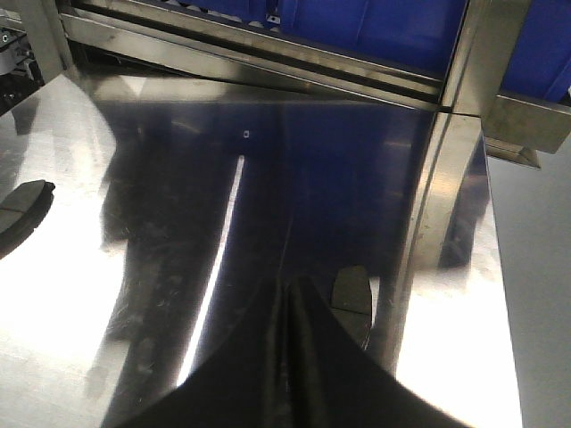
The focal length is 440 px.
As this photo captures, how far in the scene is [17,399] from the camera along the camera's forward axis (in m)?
0.305

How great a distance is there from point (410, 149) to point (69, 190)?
396mm

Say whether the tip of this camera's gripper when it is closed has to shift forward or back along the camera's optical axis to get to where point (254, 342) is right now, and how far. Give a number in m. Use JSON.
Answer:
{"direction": "back", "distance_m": 0.038}

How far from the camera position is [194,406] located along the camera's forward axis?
6.2 centimetres

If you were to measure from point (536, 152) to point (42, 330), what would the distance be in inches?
28.36

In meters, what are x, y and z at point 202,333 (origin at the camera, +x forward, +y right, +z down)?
(0.349, -0.064, 0.106)

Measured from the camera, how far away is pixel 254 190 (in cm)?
47.9

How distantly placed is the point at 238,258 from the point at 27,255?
190mm

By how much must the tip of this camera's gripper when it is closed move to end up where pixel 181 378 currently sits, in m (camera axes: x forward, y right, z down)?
(0.201, -0.075, 0.100)

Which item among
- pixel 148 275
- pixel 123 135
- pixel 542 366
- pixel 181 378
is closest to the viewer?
pixel 181 378

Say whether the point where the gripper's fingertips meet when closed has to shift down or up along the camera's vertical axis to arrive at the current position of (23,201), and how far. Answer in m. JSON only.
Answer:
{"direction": "up", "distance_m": 0.029}

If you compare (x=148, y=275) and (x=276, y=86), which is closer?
(x=148, y=275)

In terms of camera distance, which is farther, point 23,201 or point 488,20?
point 488,20

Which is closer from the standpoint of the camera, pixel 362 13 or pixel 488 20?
pixel 488 20

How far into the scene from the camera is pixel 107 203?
1.494 ft

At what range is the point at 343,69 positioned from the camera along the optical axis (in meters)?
0.658

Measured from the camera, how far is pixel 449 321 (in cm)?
36.2

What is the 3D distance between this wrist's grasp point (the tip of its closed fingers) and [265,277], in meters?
0.274

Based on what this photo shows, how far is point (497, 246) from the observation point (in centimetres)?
42.4

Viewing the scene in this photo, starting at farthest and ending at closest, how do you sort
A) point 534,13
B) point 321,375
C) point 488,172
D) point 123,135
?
point 534,13, point 123,135, point 488,172, point 321,375

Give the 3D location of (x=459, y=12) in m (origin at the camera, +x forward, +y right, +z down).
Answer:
(0.618, 0.243, -0.261)

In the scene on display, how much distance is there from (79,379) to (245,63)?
0.468 meters

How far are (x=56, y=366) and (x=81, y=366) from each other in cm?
1.8

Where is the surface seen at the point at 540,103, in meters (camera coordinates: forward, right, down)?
(0.634, 0.365, -0.138)

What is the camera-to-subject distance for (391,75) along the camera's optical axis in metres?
0.648

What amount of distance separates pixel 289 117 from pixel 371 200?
18.8 centimetres

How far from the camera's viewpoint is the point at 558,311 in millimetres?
1214
